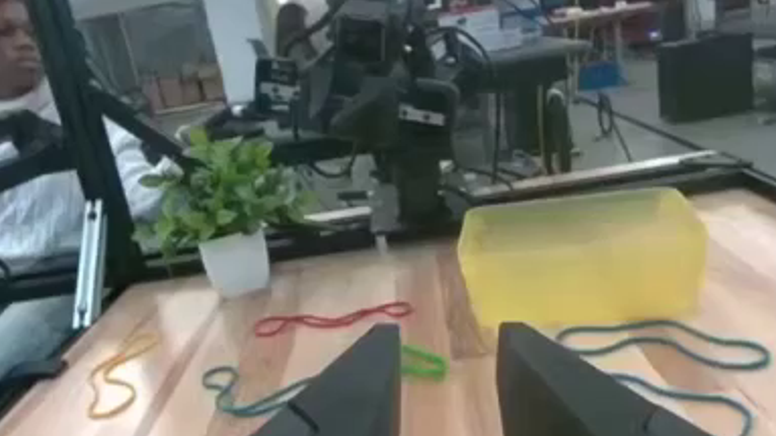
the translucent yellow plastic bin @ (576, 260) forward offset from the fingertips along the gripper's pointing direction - 36.1 centimetres.
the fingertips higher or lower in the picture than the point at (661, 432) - Higher.
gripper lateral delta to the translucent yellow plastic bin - 13.1 centimetres to the right.
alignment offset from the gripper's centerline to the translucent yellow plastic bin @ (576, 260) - 13.1 centimetres to the right, 13.5 centimetres down.
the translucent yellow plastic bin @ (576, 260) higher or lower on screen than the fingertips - Higher.
